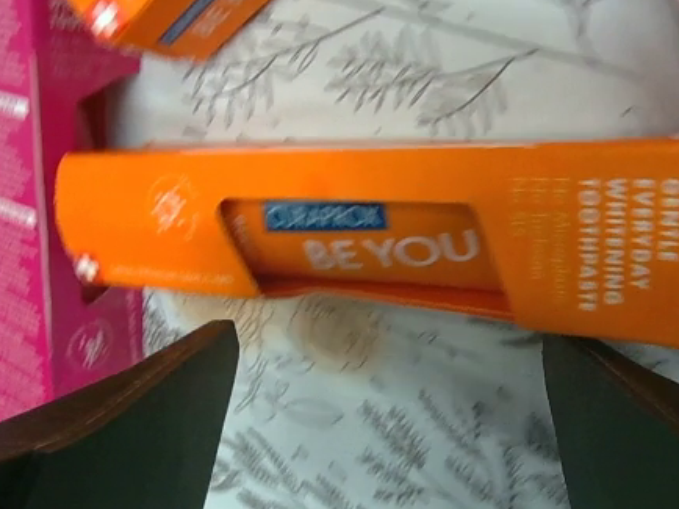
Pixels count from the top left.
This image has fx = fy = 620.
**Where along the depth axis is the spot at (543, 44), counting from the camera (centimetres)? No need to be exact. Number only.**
14

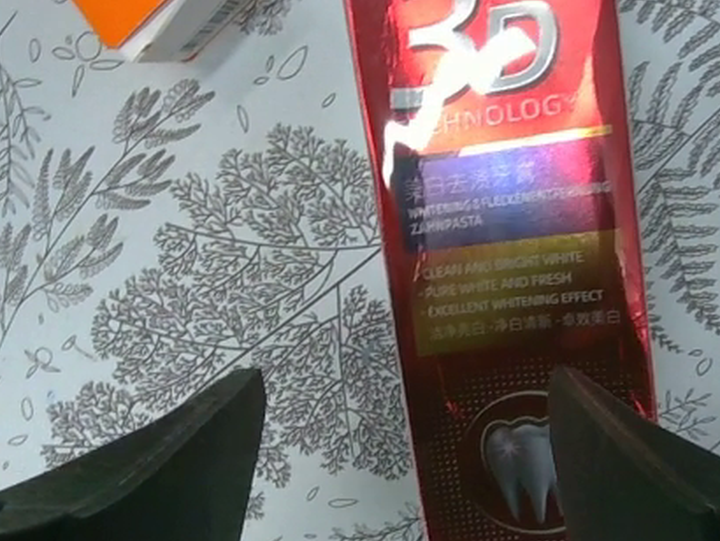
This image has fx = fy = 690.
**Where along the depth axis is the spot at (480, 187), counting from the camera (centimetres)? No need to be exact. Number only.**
15

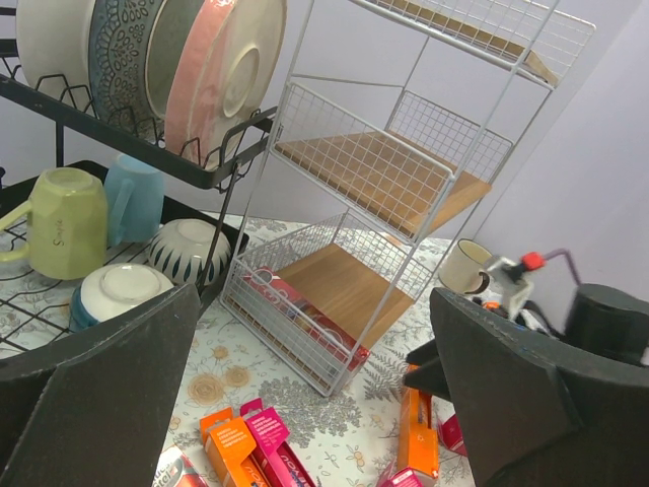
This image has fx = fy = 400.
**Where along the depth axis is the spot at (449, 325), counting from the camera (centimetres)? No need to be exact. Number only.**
13

